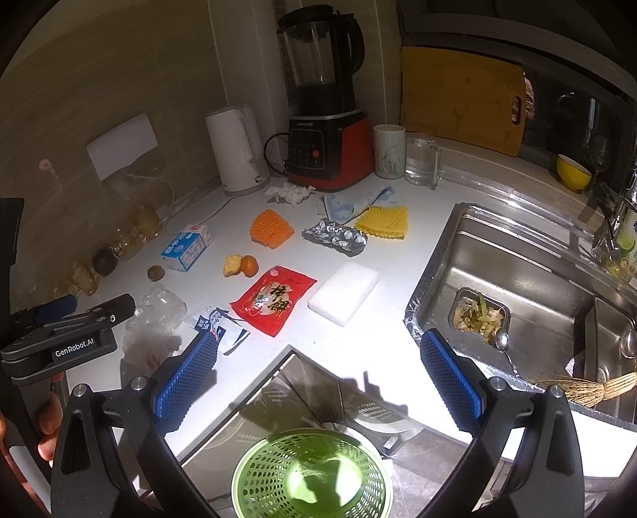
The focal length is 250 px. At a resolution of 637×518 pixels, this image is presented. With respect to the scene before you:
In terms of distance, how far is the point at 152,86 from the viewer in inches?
16.95

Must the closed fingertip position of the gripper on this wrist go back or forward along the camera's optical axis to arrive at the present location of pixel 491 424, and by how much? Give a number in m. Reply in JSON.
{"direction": "back", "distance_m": 0.084}

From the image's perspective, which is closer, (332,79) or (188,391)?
(188,391)

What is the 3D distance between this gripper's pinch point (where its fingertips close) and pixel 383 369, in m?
0.188

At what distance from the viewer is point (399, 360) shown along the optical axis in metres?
0.276

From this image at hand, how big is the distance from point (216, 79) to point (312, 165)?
18.37 inches

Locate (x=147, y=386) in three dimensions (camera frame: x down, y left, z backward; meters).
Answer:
(0.043, 0.059, -0.062)

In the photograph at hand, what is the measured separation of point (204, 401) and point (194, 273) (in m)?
0.267

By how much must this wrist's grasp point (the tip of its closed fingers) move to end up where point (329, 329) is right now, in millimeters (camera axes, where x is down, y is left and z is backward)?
(55, -14, -195)

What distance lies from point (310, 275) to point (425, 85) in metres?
0.671

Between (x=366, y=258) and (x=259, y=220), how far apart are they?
0.221 meters

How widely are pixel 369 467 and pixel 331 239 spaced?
1.498ft

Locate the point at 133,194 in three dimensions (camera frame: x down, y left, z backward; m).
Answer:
(-0.193, 0.525, -0.533)

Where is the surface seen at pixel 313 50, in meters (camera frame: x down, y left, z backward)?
(-0.481, 0.012, -0.405)

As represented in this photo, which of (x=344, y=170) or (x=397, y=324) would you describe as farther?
(x=344, y=170)

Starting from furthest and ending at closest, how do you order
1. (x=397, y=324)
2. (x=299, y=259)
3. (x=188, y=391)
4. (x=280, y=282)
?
(x=299, y=259) → (x=280, y=282) → (x=397, y=324) → (x=188, y=391)

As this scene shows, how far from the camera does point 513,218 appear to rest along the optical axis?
449 millimetres

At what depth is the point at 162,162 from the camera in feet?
1.874

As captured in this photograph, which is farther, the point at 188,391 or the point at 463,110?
the point at 463,110

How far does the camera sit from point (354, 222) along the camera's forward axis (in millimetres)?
495

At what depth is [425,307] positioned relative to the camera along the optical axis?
34.2 centimetres

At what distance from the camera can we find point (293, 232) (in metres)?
0.489

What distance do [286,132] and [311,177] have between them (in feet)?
0.667

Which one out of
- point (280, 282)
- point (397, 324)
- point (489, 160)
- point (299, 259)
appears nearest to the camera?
point (397, 324)

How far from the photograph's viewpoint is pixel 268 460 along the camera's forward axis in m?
0.364

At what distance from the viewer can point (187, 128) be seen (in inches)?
23.13

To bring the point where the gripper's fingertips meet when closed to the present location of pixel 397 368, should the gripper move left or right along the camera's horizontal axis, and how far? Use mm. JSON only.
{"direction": "right", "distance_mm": 95}
